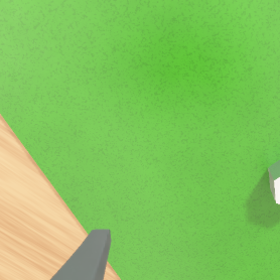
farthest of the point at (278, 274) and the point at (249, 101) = the point at (278, 274)
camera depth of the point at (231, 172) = 21.0 centimeters
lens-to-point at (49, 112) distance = 20.0 centimeters
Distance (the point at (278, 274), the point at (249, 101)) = 12.6 centimeters
